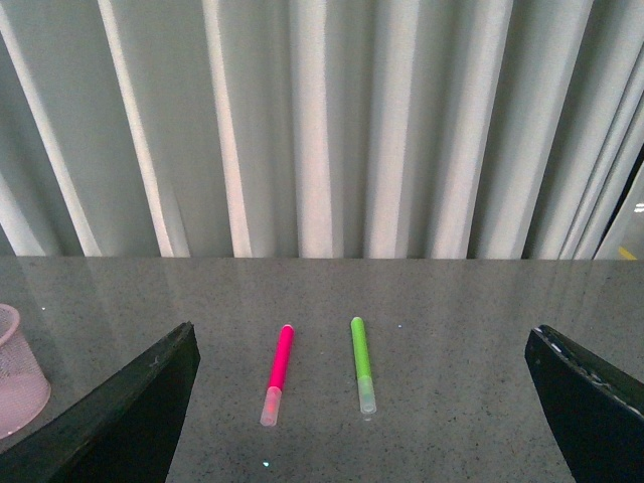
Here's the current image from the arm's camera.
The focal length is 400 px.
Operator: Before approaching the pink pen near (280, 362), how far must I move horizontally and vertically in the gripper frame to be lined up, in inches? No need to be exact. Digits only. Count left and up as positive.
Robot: (2, -10)
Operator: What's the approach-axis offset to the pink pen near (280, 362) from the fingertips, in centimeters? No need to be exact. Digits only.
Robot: 24
